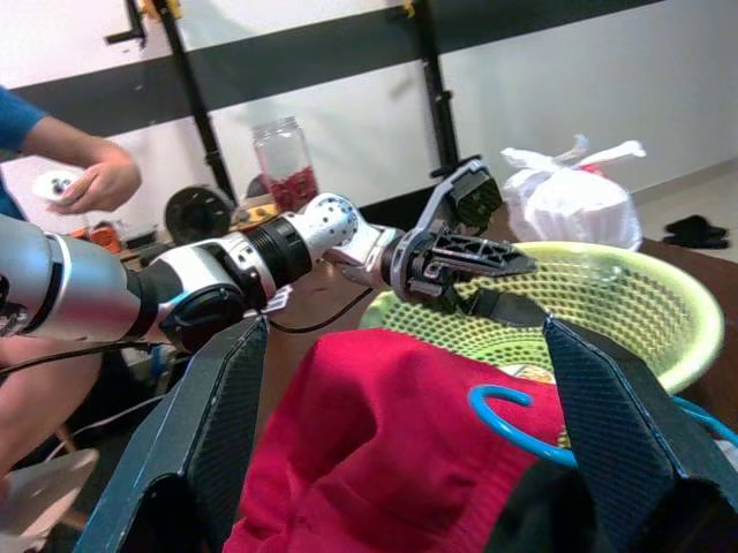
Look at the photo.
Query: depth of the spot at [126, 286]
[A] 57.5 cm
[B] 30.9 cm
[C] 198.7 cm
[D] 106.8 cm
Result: [B]
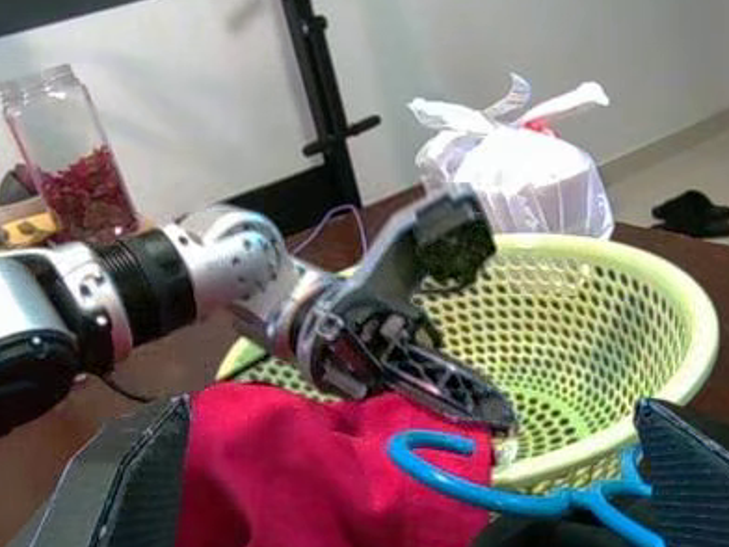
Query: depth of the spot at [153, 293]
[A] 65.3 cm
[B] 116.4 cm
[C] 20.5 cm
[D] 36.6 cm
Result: [D]
